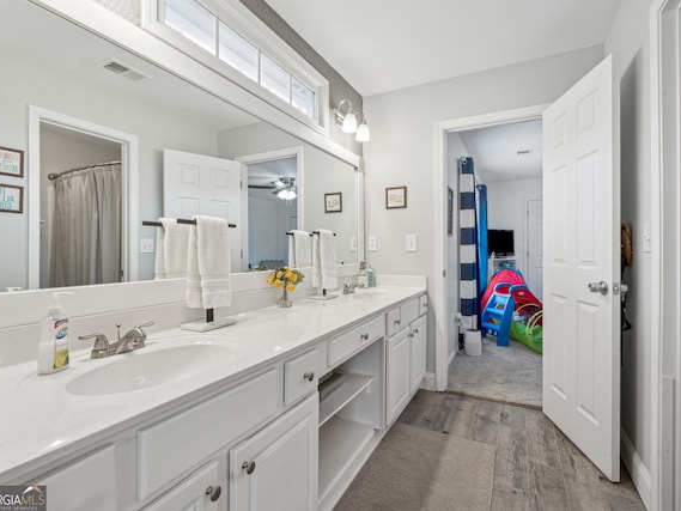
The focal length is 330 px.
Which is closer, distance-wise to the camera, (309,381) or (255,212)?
(309,381)

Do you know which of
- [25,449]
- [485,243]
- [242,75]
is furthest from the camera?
[485,243]

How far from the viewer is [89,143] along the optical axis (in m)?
1.12

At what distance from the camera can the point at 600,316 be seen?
67.6 inches

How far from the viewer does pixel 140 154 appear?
126 cm

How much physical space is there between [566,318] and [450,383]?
46.0 inches

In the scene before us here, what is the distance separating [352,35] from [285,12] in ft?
1.46

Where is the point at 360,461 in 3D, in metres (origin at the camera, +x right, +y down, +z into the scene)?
(0.11, 1.08, 1.75)

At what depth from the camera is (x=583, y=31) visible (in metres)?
2.07

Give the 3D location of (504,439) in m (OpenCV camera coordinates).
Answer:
(1.00, 1.11, 1.99)

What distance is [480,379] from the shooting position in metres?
2.89

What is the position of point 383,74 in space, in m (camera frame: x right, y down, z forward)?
(0.34, -1.42, 2.62)

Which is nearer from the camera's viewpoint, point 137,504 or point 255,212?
point 137,504

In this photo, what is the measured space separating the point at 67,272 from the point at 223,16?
1390 mm

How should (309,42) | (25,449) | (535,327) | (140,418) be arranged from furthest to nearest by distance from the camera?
(535,327)
(309,42)
(140,418)
(25,449)

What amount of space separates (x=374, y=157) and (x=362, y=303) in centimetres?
147

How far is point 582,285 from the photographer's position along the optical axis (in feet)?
6.11

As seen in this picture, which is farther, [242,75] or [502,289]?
[502,289]

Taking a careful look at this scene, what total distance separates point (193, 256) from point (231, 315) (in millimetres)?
411

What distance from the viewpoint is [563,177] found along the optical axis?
2049mm

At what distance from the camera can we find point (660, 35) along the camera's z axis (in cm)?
132

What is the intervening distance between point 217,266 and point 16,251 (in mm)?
569

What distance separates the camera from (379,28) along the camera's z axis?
209cm
